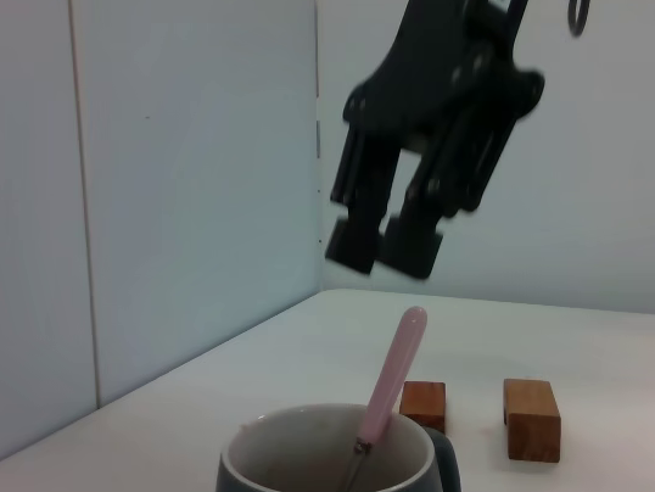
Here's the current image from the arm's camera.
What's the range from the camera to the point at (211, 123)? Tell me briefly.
Its depth is about 637 mm.

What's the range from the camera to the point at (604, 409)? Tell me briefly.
Its depth is about 520 mm.

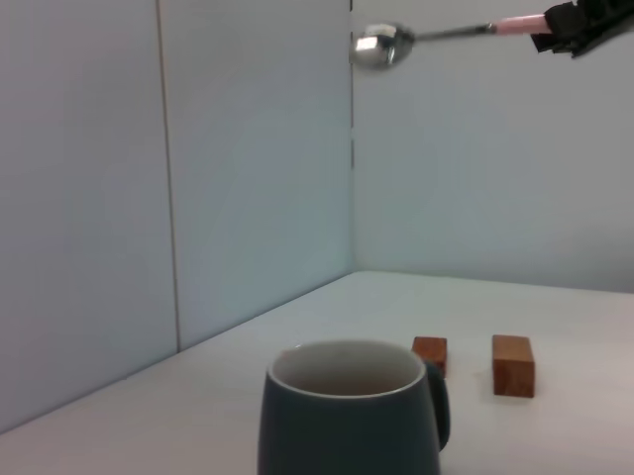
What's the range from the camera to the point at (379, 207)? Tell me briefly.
Its depth is about 880 mm.

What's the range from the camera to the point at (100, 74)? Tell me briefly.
Its depth is about 464 mm.

